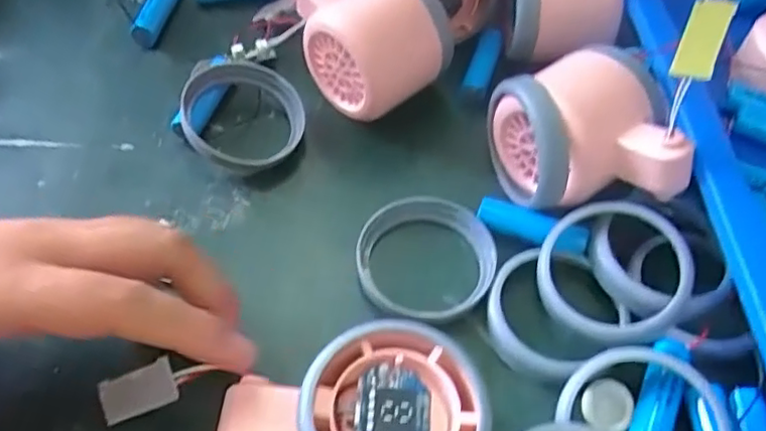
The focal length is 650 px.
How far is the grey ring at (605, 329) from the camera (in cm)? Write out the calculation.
Opposite edges: (537, 272), (695, 272)
Real size ≈ 6.3 cm
Size in pixels = 695 - 537 = 158 px
Depth = focal length * real size / size in pixels = 650 * 6.3 / 158 = 25.9 cm
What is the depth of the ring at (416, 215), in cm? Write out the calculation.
Opposite edges: (355, 259), (497, 259)
Real size ≈ 6.1 cm
Size in pixels = 497 - 355 = 142 px
Depth = focal length * real size / size in pixels = 650 * 6.1 / 142 = 27.9 cm
